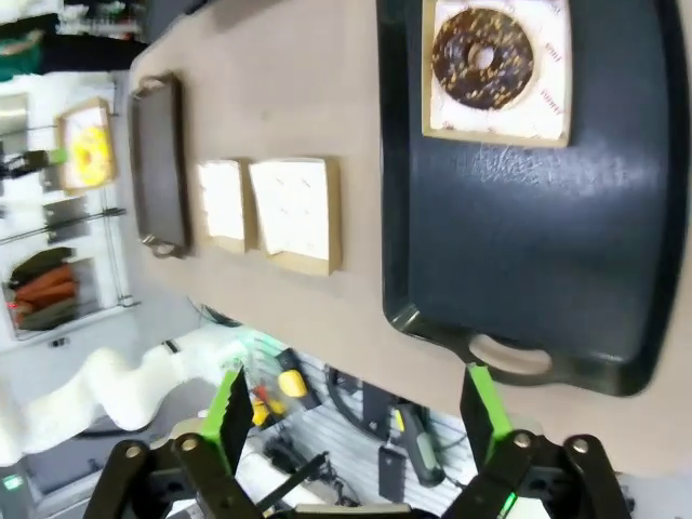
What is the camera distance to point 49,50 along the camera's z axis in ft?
5.371

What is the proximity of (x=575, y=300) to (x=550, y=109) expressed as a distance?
16.6cm

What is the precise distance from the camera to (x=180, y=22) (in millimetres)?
628

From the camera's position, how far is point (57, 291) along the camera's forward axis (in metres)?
3.087

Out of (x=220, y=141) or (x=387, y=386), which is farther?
(x=220, y=141)

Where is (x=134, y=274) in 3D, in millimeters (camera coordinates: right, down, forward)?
(-2216, 55, 3678)

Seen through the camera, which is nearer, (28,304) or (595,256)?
(595,256)

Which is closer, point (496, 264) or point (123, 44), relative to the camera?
point (496, 264)

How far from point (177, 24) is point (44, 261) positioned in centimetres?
347.6

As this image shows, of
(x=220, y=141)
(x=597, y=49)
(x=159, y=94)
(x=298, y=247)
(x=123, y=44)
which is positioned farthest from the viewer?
(x=123, y=44)

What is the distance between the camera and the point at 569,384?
30.6cm

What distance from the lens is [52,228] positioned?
10.088 ft

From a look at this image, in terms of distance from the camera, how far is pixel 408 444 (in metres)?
0.646

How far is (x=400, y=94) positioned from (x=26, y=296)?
3972 mm

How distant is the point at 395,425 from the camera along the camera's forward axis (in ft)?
2.321

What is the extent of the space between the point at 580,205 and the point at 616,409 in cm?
20.2

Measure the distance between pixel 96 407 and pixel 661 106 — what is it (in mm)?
1060

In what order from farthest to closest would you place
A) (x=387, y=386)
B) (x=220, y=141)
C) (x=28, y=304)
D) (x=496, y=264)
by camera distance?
(x=28, y=304), (x=220, y=141), (x=387, y=386), (x=496, y=264)

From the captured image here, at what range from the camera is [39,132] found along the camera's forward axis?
2743mm

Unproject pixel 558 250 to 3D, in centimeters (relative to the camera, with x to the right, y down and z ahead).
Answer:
(18.6, -1.6, 31.0)

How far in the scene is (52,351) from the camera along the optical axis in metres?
3.209

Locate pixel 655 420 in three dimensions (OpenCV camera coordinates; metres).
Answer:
(0.298, 0.146, 0.272)

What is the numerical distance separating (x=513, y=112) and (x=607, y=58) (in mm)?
100
